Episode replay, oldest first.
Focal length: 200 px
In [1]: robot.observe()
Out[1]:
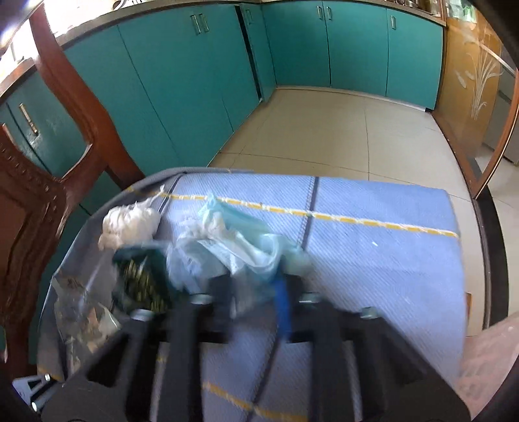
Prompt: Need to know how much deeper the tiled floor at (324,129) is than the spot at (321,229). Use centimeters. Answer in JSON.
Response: {"estimate_cm": 81.0}

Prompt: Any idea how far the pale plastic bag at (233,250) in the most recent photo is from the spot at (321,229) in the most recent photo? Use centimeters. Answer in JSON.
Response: {"estimate_cm": 8.1}

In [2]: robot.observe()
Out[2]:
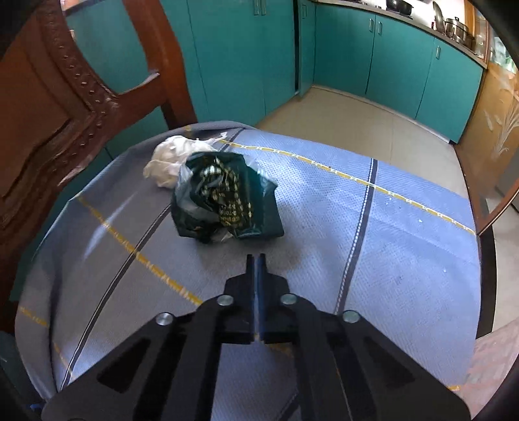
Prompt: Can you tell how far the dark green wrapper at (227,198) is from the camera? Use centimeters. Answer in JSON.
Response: {"estimate_cm": 12.4}

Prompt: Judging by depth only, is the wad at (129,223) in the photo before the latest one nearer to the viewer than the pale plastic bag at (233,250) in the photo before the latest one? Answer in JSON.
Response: {"estimate": false}

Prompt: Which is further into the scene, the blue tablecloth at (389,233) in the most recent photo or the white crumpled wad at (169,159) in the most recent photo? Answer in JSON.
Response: {"estimate": "white crumpled wad"}

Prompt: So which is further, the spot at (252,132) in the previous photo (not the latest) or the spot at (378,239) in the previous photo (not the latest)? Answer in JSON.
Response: {"estimate": "spot at (252,132) in the previous photo (not the latest)"}

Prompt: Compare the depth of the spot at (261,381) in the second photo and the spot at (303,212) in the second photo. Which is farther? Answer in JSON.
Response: {"estimate": "spot at (303,212) in the second photo"}

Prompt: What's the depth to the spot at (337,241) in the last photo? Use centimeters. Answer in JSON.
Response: {"estimate_cm": 14.0}

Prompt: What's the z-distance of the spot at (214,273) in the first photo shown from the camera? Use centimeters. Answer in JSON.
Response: {"estimate_cm": 11.5}

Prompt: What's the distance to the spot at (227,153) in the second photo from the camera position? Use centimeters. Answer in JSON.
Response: {"estimate_cm": 12.9}

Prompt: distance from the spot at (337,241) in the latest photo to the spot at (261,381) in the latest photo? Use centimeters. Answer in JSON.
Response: {"estimate_cm": 11.2}

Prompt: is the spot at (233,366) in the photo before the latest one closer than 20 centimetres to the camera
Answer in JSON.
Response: {"estimate": true}

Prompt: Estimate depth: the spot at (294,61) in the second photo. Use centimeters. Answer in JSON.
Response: {"estimate_cm": 94.2}

